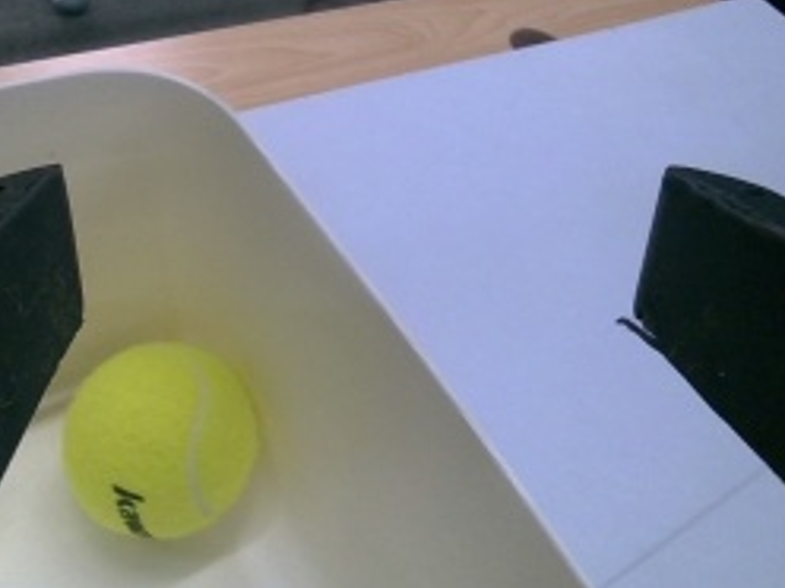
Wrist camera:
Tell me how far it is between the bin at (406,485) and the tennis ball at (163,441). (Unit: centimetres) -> 8.7 cm
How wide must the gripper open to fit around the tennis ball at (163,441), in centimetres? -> 6.8 cm
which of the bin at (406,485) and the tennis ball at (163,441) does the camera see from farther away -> the tennis ball
